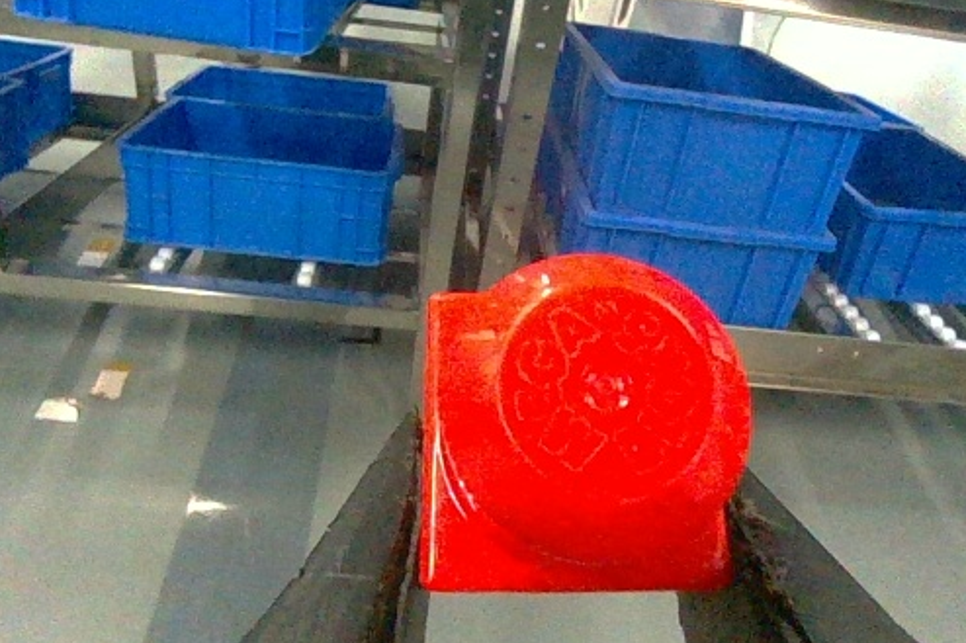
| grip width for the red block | 3 centimeters |
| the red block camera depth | 7 centimeters |
